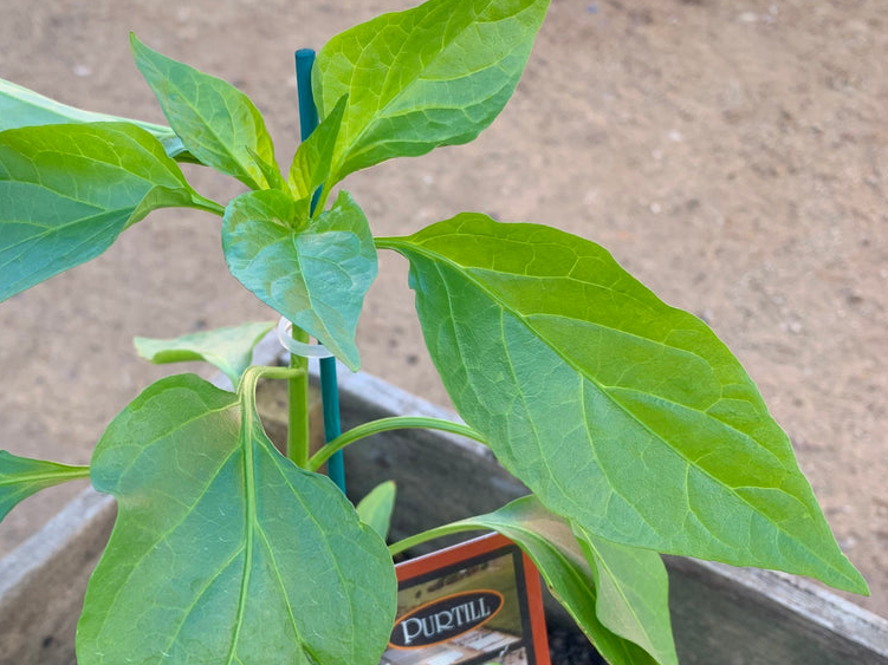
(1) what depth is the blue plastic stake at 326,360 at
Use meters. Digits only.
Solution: 0.487
